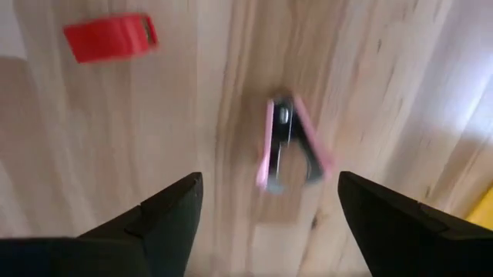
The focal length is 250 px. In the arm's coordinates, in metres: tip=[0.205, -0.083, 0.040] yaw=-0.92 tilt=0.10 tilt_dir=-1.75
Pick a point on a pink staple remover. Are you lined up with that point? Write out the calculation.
Pink staple remover: pixel (288, 124)
Spot straight below the gripper: (261, 130)
Gap right in the image: about 0.016 m
Gap up in the image: about 0.006 m
Image right, in the arm's axes = (cos(yaw), sin(yaw)) = (cos(-0.92), sin(-0.92)) = (0.606, -0.796)
Image up, in the arm's axes = (-sin(yaw), cos(yaw)) = (0.796, 0.606)
Move = gap right * image right + gap up * image up = 0.016 * (0.606, -0.796) + 0.006 * (0.796, 0.606) = (0.014, -0.009) m
Target = tip + move = (0.205, -0.083) + (0.014, -0.009) = (0.219, -0.092) m
Length of the move = sqrt(0.014^2 + (-0.009)^2) = 0.017 m
Lined up (within 0.02 m)? 0.017 < 0.02, so yes
